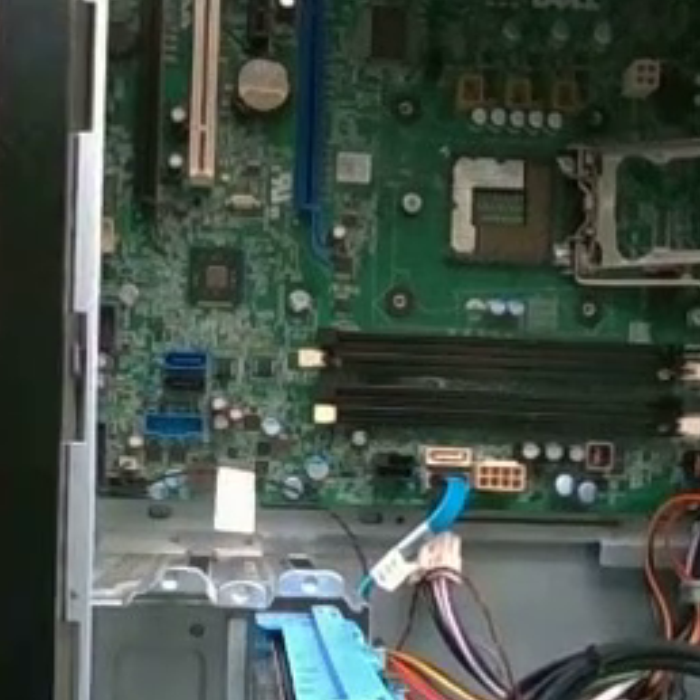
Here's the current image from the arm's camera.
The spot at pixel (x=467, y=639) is 0.030 metres above the table.
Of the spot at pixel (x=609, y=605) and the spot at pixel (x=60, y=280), the spot at pixel (x=609, y=605) is lower.
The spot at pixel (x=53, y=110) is 0.172 metres above the table.
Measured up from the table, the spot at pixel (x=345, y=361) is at 0.020 metres.
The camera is 0.434 metres above the table.
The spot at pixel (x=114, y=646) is 0.000 metres above the table.
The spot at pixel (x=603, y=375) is 0.018 metres above the table.
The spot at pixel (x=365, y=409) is 0.019 metres above the table.
